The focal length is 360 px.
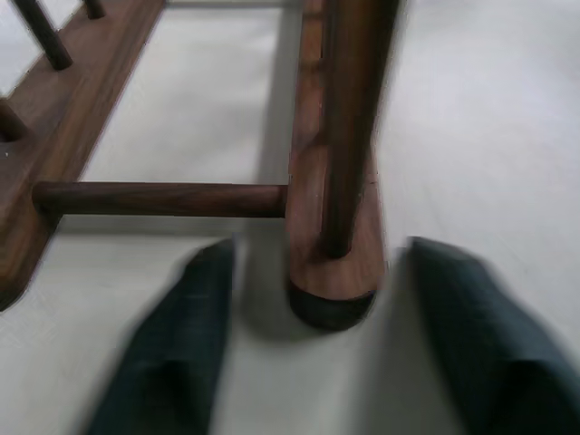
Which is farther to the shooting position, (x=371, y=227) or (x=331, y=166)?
(x=371, y=227)

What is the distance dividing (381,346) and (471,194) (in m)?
0.060

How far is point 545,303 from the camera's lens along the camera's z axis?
0.092 meters

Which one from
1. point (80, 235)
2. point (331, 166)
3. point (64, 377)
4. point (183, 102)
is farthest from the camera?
point (183, 102)

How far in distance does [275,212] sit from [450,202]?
0.056 metres

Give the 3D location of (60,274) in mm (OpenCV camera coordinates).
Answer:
(-66, 16, 102)

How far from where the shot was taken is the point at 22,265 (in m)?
0.099

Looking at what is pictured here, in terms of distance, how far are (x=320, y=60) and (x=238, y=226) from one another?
0.072 meters

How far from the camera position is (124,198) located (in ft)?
0.337

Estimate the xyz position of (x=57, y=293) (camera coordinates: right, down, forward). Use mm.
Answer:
(-65, 21, 98)

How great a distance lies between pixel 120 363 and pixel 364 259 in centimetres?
5.4

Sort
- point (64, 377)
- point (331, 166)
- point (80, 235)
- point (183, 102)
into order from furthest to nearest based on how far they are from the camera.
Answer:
point (183, 102)
point (80, 235)
point (64, 377)
point (331, 166)

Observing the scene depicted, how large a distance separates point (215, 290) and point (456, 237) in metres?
0.071

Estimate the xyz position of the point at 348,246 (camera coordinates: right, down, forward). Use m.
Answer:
(0.013, 0.006, 0.082)

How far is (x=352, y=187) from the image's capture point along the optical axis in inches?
2.55

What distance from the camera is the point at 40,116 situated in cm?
12.1

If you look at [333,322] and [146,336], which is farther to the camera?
[333,322]

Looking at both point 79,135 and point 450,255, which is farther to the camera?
point 79,135

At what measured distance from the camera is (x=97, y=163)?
12.7 cm

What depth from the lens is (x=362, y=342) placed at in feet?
0.290

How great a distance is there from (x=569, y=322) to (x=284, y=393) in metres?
0.073

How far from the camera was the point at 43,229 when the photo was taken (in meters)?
0.106

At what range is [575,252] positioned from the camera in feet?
0.334
